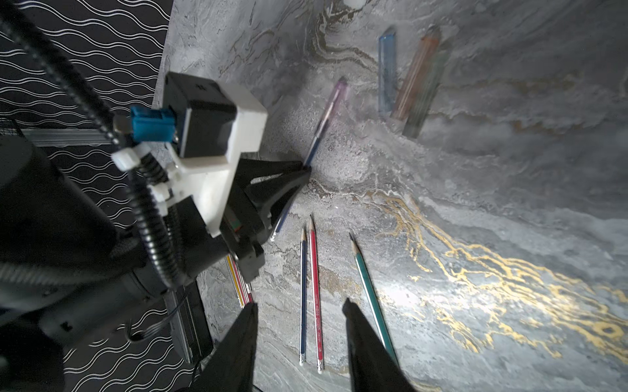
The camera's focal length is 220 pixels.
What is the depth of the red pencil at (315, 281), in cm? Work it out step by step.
True size ≈ 18.5 cm
Opposite edges: (311, 215), (321, 373)
Apparent size = √((321 - 311)² + (373 - 215)²) = 158 px
Distance from the camera = focal length · true size / apparent size = 220 · 18.5 / 158 = 25.8 cm
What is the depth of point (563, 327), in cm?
11.6
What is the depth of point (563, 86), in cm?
10.3
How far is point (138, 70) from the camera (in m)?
0.58
